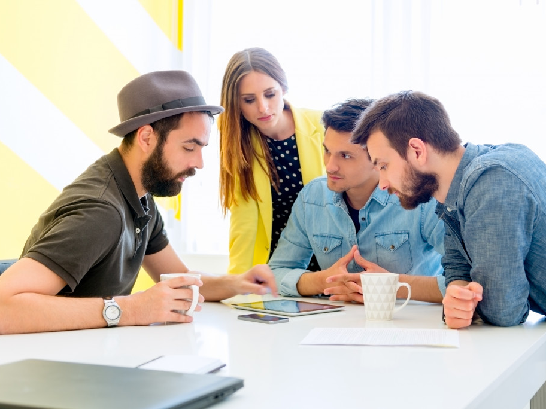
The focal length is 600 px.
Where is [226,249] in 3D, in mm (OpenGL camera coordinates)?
(-303, -291, -3895)

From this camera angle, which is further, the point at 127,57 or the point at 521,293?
the point at 127,57

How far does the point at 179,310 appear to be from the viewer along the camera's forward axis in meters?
1.42

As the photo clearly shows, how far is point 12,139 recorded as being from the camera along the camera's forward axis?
9.75ft

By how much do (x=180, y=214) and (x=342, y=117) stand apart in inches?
91.2

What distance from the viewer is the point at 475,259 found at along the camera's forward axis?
137cm

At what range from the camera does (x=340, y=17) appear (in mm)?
3573

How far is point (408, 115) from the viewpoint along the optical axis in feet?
5.09

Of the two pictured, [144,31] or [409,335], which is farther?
[144,31]

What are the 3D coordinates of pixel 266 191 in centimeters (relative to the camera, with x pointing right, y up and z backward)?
(-3, 5, -245)

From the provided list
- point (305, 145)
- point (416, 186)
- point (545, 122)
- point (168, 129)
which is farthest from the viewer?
point (545, 122)

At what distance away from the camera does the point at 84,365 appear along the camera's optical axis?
0.85 metres

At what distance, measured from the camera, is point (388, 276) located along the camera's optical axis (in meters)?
1.46

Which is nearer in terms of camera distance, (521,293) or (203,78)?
(521,293)

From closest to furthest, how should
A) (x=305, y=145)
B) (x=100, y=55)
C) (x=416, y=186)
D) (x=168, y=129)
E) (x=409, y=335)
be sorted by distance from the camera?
1. (x=409, y=335)
2. (x=416, y=186)
3. (x=168, y=129)
4. (x=305, y=145)
5. (x=100, y=55)

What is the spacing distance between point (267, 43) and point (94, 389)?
3342 mm

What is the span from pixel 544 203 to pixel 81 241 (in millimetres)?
1082

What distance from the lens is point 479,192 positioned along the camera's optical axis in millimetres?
1361

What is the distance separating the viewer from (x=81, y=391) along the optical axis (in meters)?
0.71

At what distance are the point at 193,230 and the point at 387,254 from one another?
225cm

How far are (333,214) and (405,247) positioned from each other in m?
0.27

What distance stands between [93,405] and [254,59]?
194 cm

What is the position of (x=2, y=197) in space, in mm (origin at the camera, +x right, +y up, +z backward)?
(-1340, 34, -2947)
